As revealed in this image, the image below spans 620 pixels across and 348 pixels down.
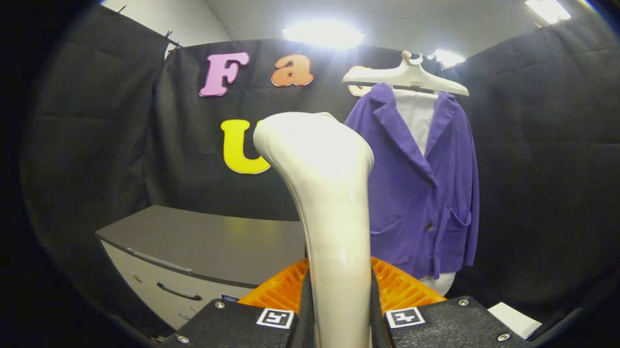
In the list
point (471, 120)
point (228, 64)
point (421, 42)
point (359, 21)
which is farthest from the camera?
point (421, 42)

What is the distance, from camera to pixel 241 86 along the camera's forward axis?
988 mm

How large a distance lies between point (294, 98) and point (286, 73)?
17.5cm

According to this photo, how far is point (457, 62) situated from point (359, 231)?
4.784 feet

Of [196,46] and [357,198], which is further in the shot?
[196,46]

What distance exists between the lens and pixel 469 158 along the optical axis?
452mm

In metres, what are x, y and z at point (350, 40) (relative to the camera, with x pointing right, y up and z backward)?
(0.465, 2.007, -2.236)

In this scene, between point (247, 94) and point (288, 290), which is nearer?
point (288, 290)

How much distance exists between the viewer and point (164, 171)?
0.939 metres

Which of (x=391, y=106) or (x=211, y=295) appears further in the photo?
(x=391, y=106)

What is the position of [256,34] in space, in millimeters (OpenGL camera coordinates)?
(-807, 2125, -2245)

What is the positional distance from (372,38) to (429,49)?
0.912 m

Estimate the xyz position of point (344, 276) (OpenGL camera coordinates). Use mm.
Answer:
(16, -63, -100)

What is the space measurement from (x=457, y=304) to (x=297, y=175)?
4.48 inches

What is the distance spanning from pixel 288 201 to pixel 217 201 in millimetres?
363

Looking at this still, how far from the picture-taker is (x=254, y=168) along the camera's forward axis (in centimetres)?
101.3

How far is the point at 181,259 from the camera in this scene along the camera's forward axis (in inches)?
12.74

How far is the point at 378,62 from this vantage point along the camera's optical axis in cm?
106.0

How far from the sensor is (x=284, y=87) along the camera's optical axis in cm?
101.8

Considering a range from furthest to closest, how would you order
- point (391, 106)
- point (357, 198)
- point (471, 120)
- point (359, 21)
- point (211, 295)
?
point (359, 21) > point (471, 120) > point (391, 106) > point (211, 295) > point (357, 198)

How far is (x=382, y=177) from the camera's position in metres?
0.461

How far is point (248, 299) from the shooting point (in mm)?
88

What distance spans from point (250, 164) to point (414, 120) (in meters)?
0.777
